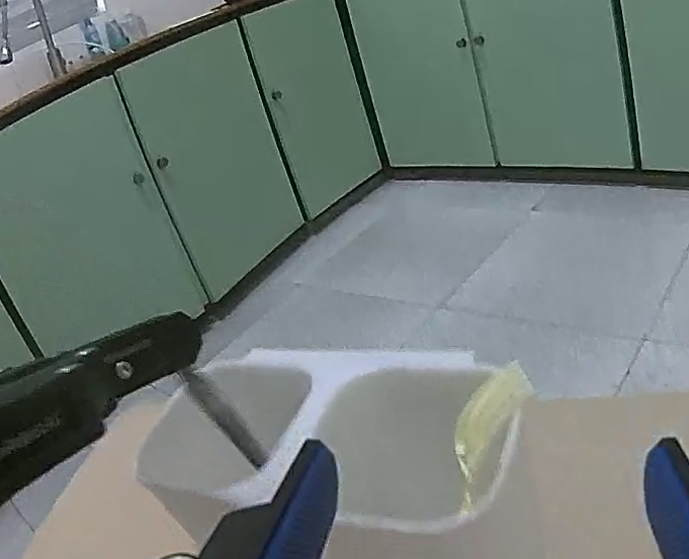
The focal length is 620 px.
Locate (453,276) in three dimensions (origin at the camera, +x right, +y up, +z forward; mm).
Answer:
(270, 8, 1525)

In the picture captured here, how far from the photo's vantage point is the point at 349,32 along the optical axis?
1999 millimetres

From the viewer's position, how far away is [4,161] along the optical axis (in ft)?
4.157

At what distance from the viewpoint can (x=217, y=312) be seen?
69.11 inches

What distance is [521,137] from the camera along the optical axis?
1.793 m

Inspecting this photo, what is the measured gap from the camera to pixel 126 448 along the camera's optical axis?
45.4 cm

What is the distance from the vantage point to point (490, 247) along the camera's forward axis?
1.591m

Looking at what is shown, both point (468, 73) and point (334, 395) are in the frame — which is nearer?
point (334, 395)

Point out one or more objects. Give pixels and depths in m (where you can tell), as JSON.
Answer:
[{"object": "thin metal utensil", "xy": [228, 416]}, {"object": "pale yellow plastic fork", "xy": [491, 427], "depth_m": 0.190}, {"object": "white two-compartment holder", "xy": [388, 522], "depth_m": 0.167}]

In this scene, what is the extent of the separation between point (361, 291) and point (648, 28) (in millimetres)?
1007

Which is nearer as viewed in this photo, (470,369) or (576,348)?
(470,369)

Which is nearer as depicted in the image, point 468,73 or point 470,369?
point 470,369

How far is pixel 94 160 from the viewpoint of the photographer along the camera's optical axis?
1.422m

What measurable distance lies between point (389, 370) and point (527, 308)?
1.141 metres

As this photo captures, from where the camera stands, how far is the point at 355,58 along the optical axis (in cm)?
204.0

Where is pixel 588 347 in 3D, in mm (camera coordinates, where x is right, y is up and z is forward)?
(467, -131, 1127)

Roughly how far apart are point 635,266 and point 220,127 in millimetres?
1151

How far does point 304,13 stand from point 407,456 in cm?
187.5
